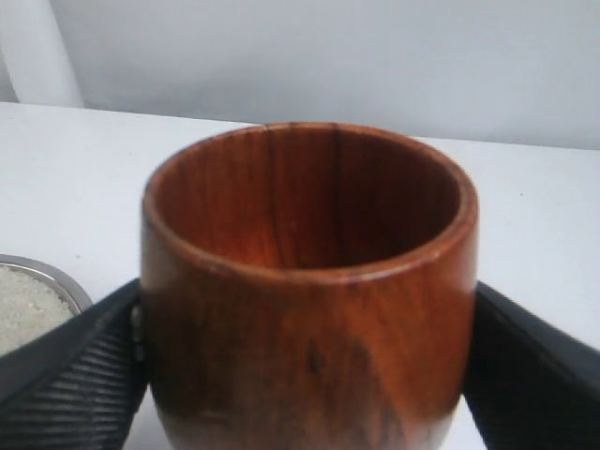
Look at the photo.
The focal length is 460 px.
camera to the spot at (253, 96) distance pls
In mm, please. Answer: 551 mm
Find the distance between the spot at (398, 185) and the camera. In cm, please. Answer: 11.9 cm
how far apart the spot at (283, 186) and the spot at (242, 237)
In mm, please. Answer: 18 mm
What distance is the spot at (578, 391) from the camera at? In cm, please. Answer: 7.1 cm
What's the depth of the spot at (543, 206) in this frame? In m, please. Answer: 0.385 m
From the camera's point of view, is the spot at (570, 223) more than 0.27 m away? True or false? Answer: true
